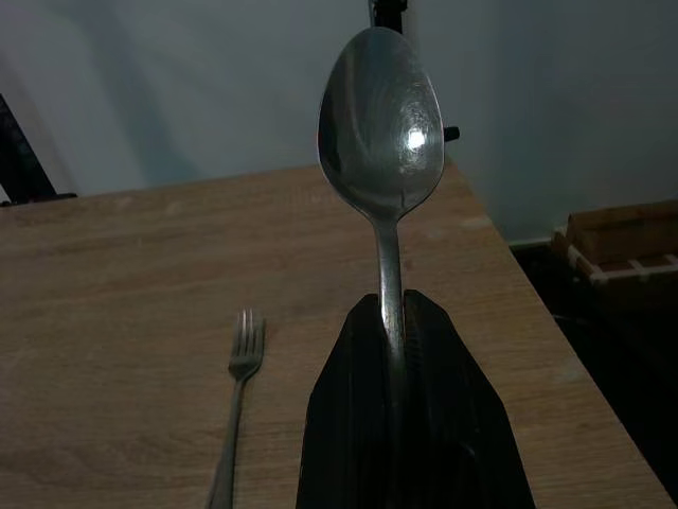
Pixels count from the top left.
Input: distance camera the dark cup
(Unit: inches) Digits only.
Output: Not in this picture.
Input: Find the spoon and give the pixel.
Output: (x=384, y=139)
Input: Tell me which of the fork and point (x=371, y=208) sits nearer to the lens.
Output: point (x=371, y=208)
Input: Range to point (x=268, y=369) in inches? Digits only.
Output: 11.0
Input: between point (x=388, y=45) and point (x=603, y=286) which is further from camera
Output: point (x=603, y=286)
